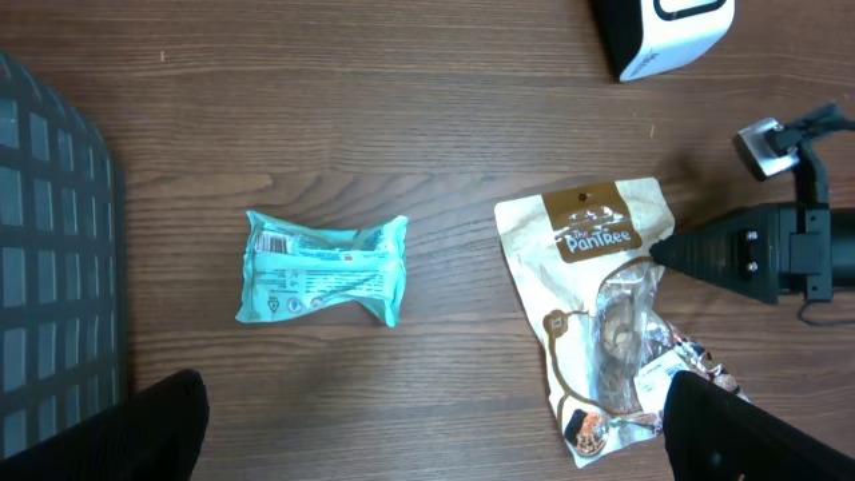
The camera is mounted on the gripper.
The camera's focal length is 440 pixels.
**tool tip to the white barcode scanner, in tool frame**
Right 19 centimeters, up 7 centimeters, forward 32 centimeters

**Fingertips to the white barcode label at (655, 376), what's the distance?**
About 37 centimeters

**Does the teal packet appear on the left or right relative to the tool tip?**
Left

